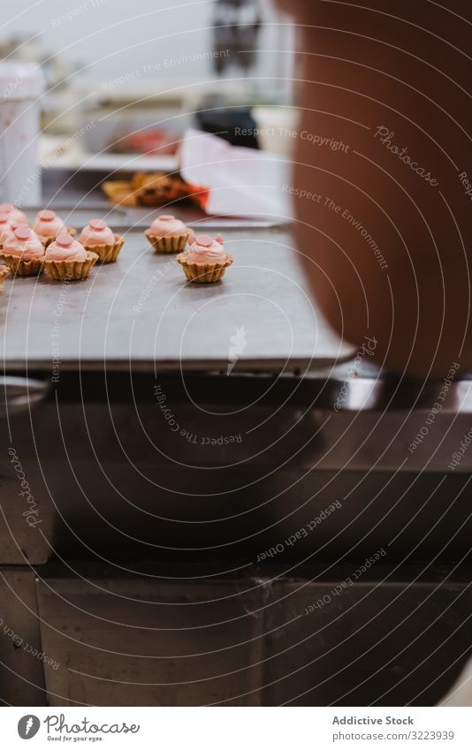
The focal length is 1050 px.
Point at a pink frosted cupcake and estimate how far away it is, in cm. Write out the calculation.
Position in the image: (204, 259)
Edge pixels: (184, 271), (224, 246)
Apparent span = sqrt((224 - 184)^2 + (271 - 246)^2) = 47 px
Actual span ≈ 6.9 cm
Depth = focal length * actual span / apparent span = 1050 * 6.9 / 47 = 154.1 cm
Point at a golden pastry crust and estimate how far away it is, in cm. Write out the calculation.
Position in the image: (203, 269)
Edge pixels: (182, 268), (224, 271)
Apparent span = sqrt((224 - 182)^2 + (271 - 268)^2) = 42 px
Actual span ≈ 6.3 cm
Depth = focal length * actual span / apparent span = 1050 * 6.3 / 42 = 157.5 cm
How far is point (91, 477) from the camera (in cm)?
140.9
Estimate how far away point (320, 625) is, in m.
1.464
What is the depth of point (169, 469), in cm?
140.2
